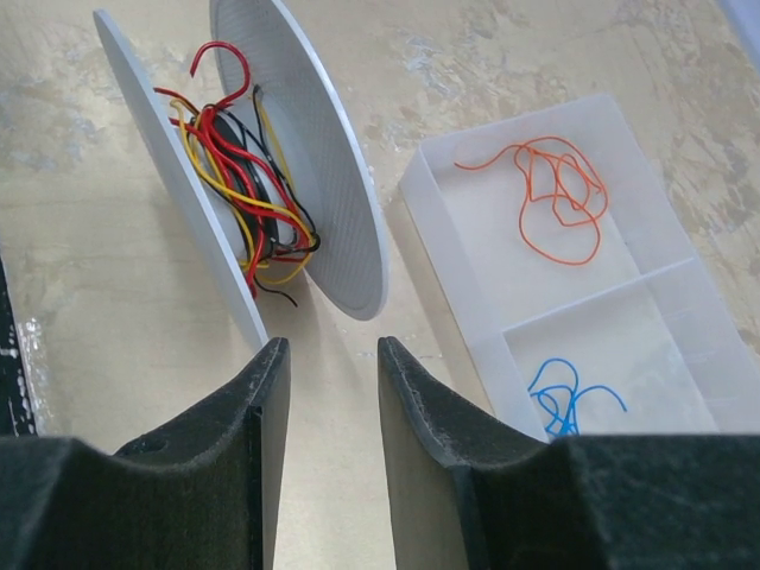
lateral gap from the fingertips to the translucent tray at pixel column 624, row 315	right by 0.231 meters
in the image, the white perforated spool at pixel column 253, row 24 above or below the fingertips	above
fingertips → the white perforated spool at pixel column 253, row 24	0.168 meters
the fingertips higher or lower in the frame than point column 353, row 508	higher
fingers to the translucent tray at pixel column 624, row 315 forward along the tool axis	0.162 meters
